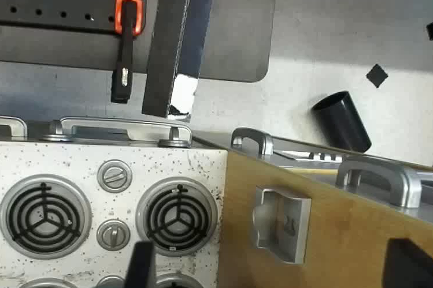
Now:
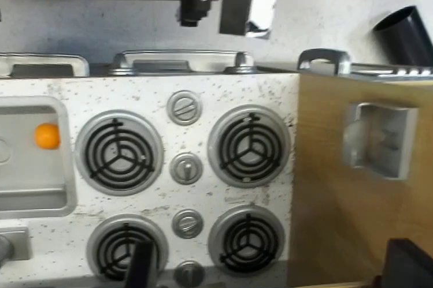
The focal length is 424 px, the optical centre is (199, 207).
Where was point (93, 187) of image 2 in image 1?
[16, 249]
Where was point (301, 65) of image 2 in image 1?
[234, 141]
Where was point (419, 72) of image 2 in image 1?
[332, 158]
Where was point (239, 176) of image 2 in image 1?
[166, 245]
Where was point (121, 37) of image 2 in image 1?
[74, 98]
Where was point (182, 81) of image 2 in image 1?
[114, 150]
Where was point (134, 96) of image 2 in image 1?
[65, 162]
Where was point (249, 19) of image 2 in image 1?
[170, 103]
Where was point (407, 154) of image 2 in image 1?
[301, 241]
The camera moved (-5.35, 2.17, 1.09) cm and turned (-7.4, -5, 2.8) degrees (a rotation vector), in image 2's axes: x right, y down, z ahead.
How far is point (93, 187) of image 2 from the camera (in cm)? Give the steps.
Same point in image 1: (16, 249)
Lens distortion: small
With the camera's turn undone = (16, 249) rotated by (7.4, 5, -2.8) degrees = (60, 201)
Parallax in x = 60 - 93 = -33 px
Pixels from centre = 60 - 199 = -139 px
Depth = (focal length × move right - pixels from centre × move ahead) / parallax = (424 × (-5.35) - (-139) × 1.09) / (-33) = (-2268.4 - (-151.51)) / (-33) = -2116.89 / (-33) = 64.1 cm
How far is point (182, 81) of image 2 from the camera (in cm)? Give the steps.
Same point in image 1: (114, 150)
Lens distortion: small
With the camera's turn undone = (114, 150) rotated by (7.4, 5, -2.8) degrees = (146, 98)
Parallax in x = 146 - 182 = -36 px
Pixels from centre = 146 - 199 = -53 px
Depth = (focal length × move right - pixels from centre × move ahead) / parallax = (424 × (-5.35) - (-53) × 1.09) / (-36) = (-2268.4 - (-57.77)) / (-36) = -2210.63 / (-36) = 61.4 cm
